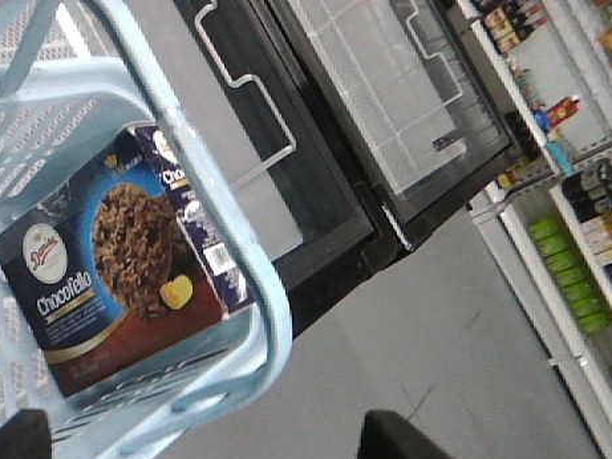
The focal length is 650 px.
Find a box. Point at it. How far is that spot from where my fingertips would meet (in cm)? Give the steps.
Where the fingertips would meet: pixel (213, 454), depth ≈ 12.0 cm
Box: pixel (120, 268), depth ≈ 40.0 cm
Forward = object depth − fingertip depth = 40.0 − 12.0 = 28.0 cm
Right of the fingertips ≈ -5.6 cm
Down from the fingertips ≈ -4.3 cm
Distance = √(forward² + right² + down²) = √(28.0² + (-5.6)² + (-4.3)²) = 28.9 cm
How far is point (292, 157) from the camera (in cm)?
86.8
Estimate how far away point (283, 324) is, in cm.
24.4
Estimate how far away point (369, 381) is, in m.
2.269
